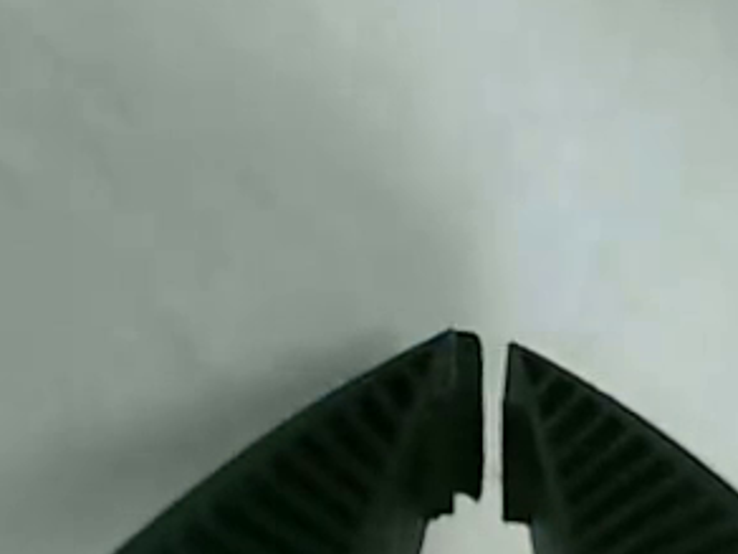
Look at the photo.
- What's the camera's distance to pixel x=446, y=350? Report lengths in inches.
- Somewhere near 4.9 inches.
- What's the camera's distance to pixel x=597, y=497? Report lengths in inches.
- Somewhere near 4.0 inches.
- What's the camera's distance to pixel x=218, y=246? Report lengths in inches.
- Somewhere near 5.2 inches.
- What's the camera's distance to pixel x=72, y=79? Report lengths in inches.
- Somewhere near 5.1 inches.
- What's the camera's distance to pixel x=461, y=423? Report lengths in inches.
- Somewhere near 4.8 inches.
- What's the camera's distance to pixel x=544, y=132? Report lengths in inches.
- Somewhere near 5.2 inches.
